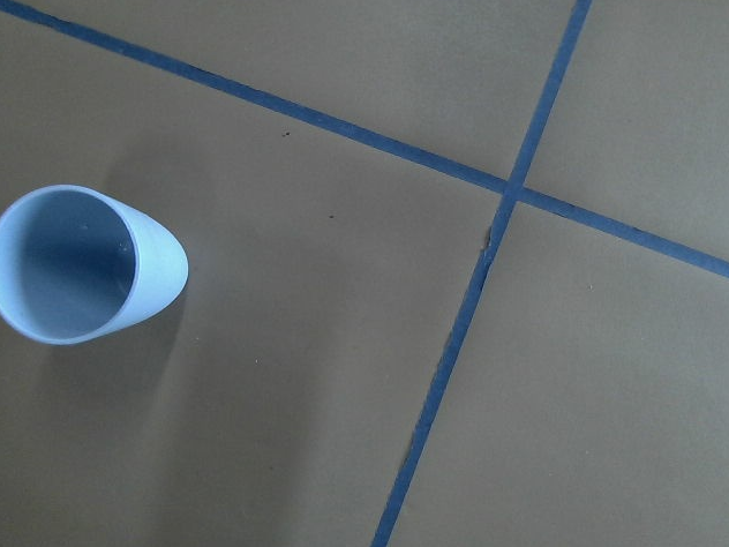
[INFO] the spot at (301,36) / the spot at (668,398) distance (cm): 35.1
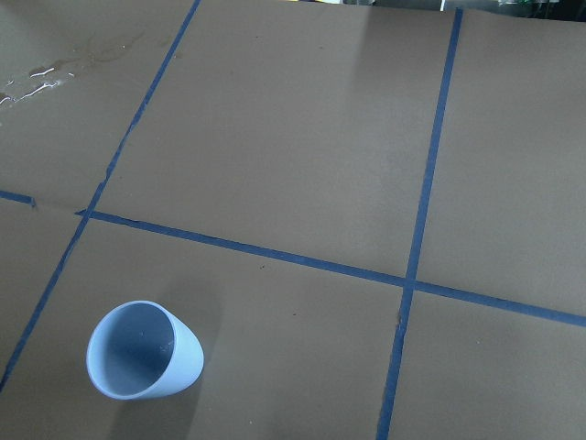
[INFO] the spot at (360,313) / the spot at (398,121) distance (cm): 24.6
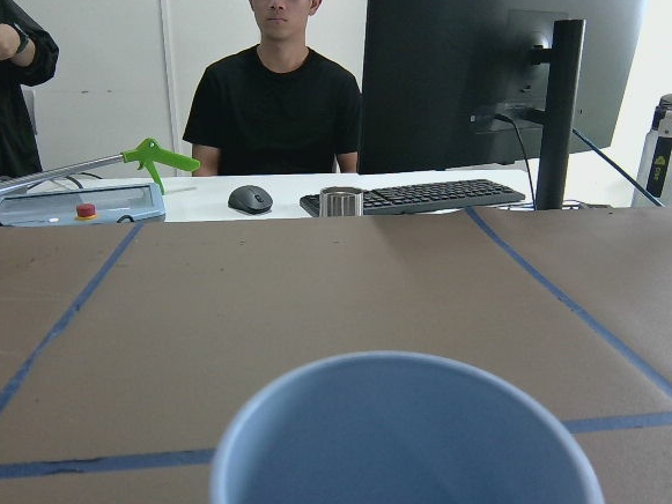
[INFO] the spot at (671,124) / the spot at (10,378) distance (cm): 83.1
